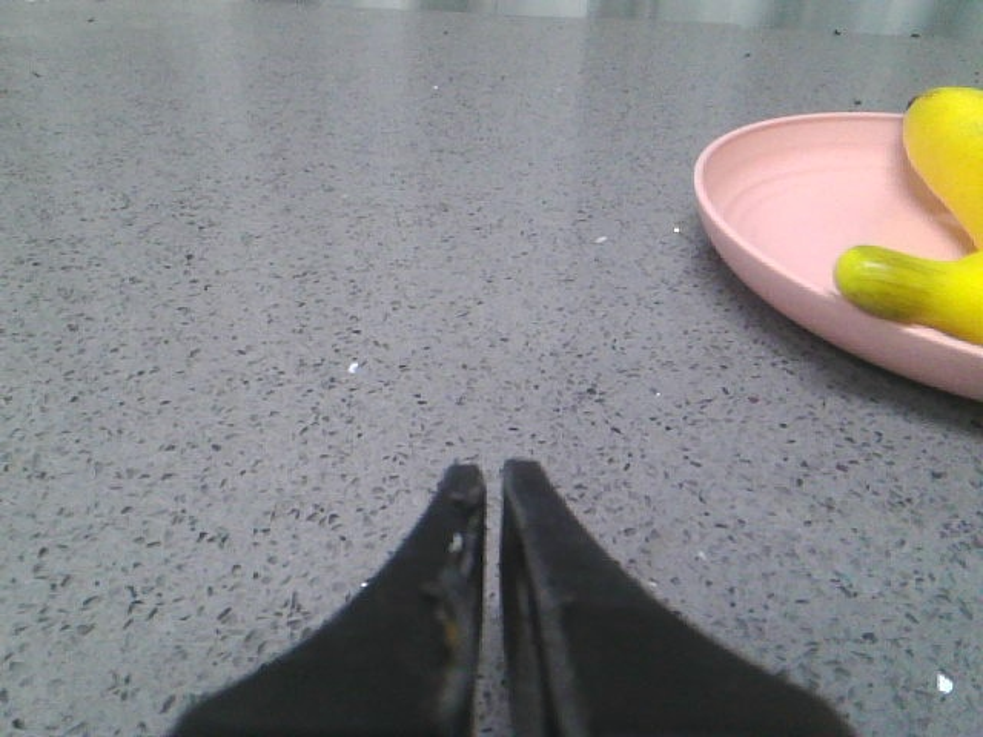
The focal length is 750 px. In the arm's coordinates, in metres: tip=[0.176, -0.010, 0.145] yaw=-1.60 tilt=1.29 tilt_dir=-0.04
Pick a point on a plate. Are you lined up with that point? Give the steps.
Plate: at (785, 201)
Going straight down, the gripper lands at: (468, 688)
Error right in the picture ~ 0.125 m
Error up in the picture ~ 0.211 m
Picture right, in the arm's axes = (cos(yaw), sin(yaw)) = (cos(-1.60), sin(-1.60)) = (-0.029, -1.000)
Picture up, in the arm's axes = (-sin(yaw), cos(yaw)) = (1.000, -0.029)
Move = error right * picture right + error up * picture up = 0.125 * (-0.029, -1.000) + 0.211 * (1.000, -0.029) = (0.207, -0.131) m
New position = tip + move = (0.176, -0.010) + (0.207, -0.131) = (0.383, -0.141) m
Length of the move = sqrt(0.207**2 + (-0.131)**2) = 0.245 m
Lined up (within 0.02 m)? 0.245 >= 0.02, so no
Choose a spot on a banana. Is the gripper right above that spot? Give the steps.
Banana: at (922, 294)
Going straight down, the gripper lands at: (468, 688)
Error right in the picture ~ 0.110 m
Error up in the picture ~ 0.088 m
Picture right, in the arm's axes = (cos(yaw), sin(yaw)) = (cos(-1.60), sin(-1.60)) = (-0.029, -1.000)
Picture up, in the arm's axes = (-sin(yaw), cos(yaw)) = (1.000, -0.029)
Move = error right * picture right + error up * picture up = 0.110 * (-0.029, -1.000) + 0.088 * (1.000, -0.029) = (0.085, -0.113) m
New position = tip + move = (0.176, -0.010) + (0.085, -0.113) = (0.261, -0.123) m
Length of the move = sqrt(0.085**2 + (-0.113)**2) = 0.141 m
Lined up (within 0.02 m)? 0.141 >= 0.02, so no
